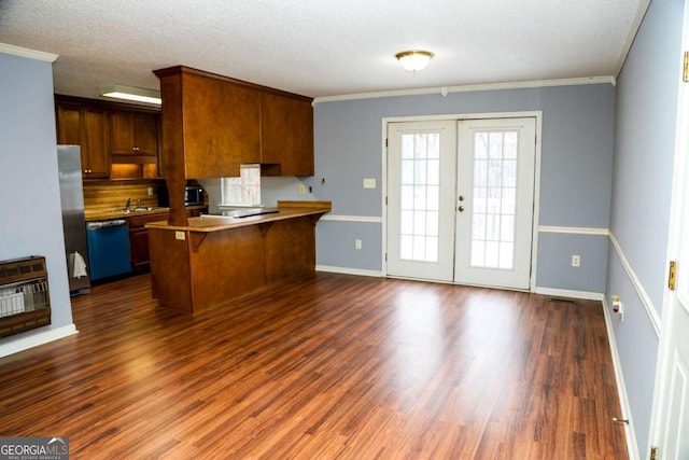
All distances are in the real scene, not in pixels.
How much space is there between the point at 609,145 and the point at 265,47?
3530 mm

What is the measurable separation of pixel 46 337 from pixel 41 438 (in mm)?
1617

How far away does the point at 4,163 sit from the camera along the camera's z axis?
3465mm

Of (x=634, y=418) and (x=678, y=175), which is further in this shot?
(x=634, y=418)

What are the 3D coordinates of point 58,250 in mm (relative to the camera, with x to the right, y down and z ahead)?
(-2375, 170, 3861)

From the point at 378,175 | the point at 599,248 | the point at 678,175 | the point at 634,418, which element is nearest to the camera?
the point at 678,175

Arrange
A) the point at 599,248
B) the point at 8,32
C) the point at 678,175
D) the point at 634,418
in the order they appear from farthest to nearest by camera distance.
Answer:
1. the point at 599,248
2. the point at 8,32
3. the point at 634,418
4. the point at 678,175

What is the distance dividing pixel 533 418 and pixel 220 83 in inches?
155

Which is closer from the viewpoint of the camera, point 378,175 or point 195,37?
point 195,37

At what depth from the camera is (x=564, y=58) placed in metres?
3.96

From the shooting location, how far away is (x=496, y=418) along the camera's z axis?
8.60ft

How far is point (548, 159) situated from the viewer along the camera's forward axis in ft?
16.4

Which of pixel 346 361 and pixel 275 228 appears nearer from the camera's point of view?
pixel 346 361

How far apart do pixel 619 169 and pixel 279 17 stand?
294 cm

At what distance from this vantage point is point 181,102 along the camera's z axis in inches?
165

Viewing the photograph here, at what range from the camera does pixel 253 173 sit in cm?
683

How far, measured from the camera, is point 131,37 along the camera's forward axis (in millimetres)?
3242

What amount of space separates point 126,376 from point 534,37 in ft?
12.2

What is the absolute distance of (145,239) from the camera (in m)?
6.34

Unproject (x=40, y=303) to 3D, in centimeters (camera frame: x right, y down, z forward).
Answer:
(-241, 58, 369)

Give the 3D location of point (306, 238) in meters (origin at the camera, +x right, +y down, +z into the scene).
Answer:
(-0.52, 0.12, 6.29)

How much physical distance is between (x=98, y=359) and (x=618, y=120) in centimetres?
478

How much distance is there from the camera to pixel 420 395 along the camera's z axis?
9.48ft
